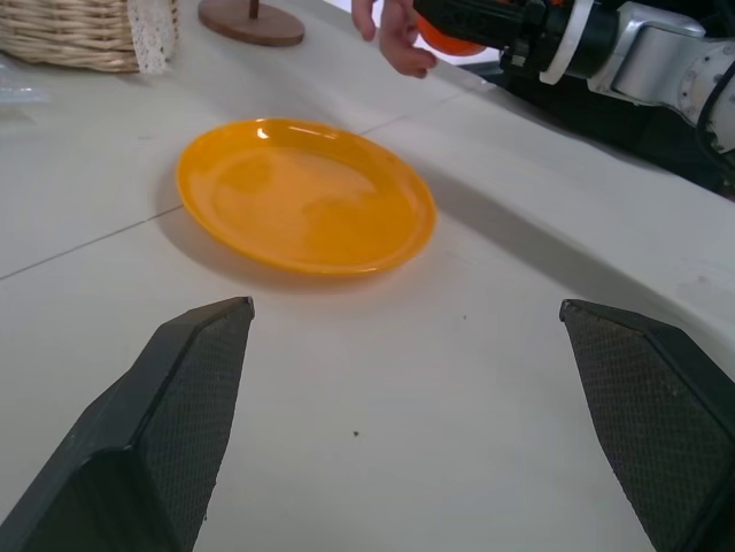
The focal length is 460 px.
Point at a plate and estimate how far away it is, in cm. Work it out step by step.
Position in the image: (302, 196)
Edge pixels: (178, 165), (432, 229)
Size in the image = √((432 − 178)² + (229 − 165)²) = 262 px
Real size ≈ 18.5 cm
Distance = focal length × real size / size in the image = 460 × 18.5 / 262 = 32.5 cm
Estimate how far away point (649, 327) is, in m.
0.076
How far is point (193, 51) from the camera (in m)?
0.494
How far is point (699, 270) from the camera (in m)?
0.435
